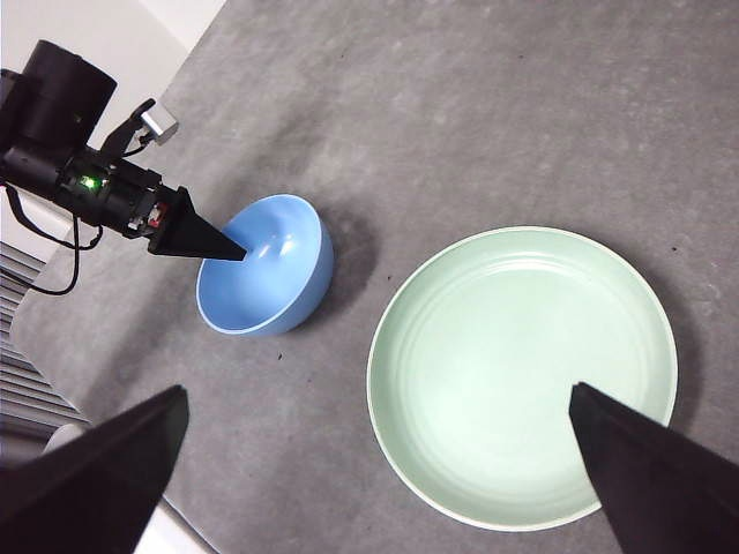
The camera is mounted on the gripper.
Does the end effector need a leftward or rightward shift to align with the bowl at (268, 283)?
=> left
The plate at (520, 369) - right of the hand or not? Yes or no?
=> yes
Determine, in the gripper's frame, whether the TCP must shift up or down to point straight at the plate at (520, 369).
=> down
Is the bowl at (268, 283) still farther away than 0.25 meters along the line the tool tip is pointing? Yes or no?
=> yes
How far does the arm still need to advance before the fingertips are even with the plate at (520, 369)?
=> 7.9 inches
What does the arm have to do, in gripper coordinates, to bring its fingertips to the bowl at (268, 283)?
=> left by 4.2 inches, down by 4.6 inches and forward by 14.2 inches
